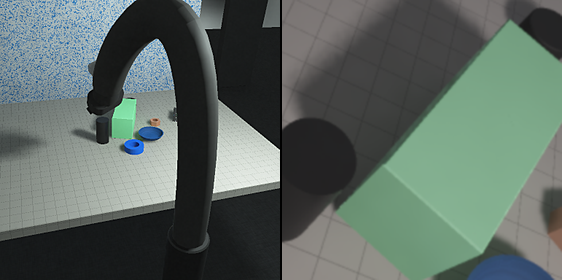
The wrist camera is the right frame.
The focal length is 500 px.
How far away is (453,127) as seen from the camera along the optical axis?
276 millimetres

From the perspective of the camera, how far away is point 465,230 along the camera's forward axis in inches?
9.78

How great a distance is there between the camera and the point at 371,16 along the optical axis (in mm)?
390

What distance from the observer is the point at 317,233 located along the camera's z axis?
288 mm
